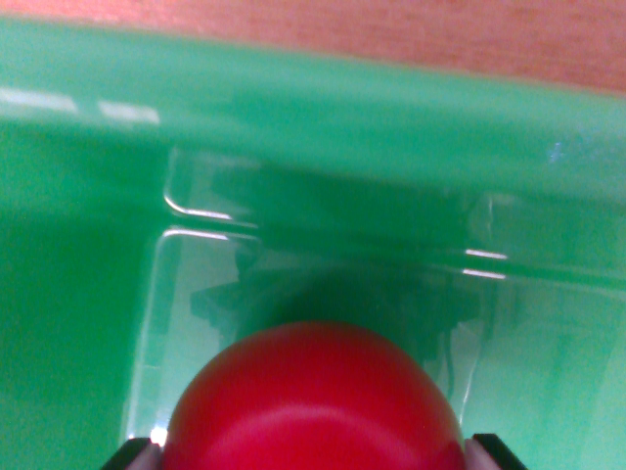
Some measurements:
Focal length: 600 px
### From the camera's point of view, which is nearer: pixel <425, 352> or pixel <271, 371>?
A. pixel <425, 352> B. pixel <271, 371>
B.

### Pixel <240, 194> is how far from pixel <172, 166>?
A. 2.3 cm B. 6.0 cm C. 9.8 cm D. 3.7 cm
A.

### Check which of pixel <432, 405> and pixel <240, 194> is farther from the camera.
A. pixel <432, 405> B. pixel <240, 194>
B.

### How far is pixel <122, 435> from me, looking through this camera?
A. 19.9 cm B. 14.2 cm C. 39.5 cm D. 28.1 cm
A.

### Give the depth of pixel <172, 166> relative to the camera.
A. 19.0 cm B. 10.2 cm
A.

